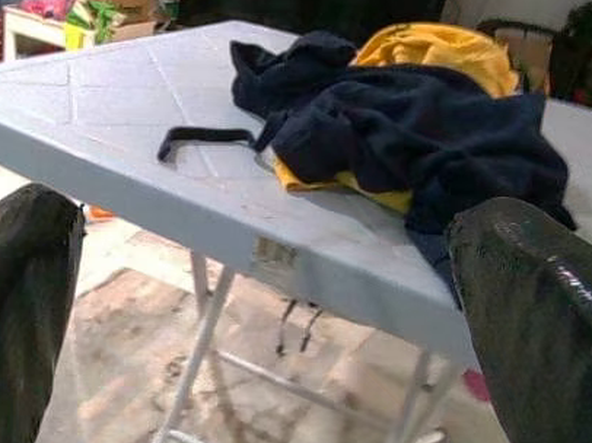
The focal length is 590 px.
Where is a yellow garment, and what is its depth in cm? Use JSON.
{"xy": [438, 47], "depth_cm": 55.3}
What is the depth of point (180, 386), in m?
0.940
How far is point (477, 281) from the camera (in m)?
0.093
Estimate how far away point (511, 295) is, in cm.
8.2
